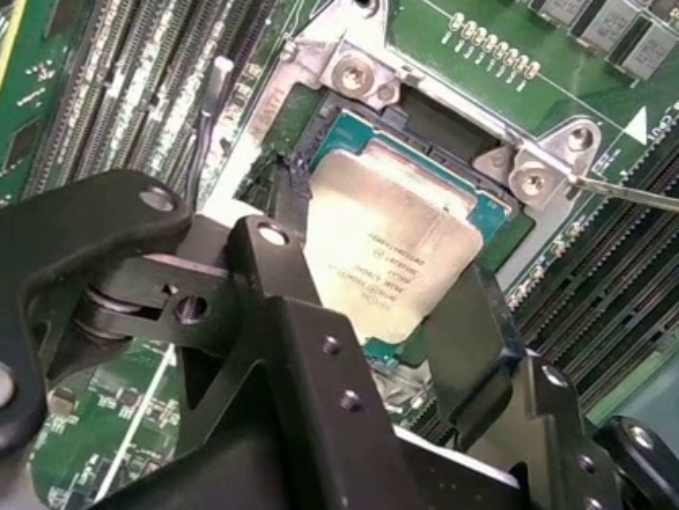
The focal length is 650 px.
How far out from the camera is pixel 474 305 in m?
0.141

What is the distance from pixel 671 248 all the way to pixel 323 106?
0.092 m

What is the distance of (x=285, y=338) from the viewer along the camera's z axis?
84 mm

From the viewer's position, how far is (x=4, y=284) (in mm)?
75

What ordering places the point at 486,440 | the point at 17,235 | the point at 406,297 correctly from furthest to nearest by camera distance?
the point at 406,297
the point at 486,440
the point at 17,235

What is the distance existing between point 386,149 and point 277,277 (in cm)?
5.6

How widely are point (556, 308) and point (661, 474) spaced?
0.219 ft

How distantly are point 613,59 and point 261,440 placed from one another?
11.0cm

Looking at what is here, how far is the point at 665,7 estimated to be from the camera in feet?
0.439

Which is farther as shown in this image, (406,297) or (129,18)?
(406,297)

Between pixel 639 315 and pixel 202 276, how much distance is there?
0.120 m

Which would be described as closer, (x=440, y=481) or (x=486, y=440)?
(x=440, y=481)

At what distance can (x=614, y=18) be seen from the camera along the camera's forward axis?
13.1 cm

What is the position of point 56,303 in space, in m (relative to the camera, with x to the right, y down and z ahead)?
(-0.038, 0.007, 0.087)

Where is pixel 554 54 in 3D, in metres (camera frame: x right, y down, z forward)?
(0.046, -0.042, 0.139)

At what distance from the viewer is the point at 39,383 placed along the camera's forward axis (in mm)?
66

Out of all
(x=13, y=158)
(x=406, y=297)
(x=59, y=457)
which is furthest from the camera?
(x=59, y=457)

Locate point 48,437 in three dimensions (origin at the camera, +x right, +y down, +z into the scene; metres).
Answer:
(-0.092, 0.057, 0.199)

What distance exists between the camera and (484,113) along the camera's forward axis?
14.2cm

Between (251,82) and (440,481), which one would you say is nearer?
(440,481)

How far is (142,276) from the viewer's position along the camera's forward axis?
100 millimetres

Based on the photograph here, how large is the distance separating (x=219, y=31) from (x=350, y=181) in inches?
1.65

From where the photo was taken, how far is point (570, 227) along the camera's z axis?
0.158m
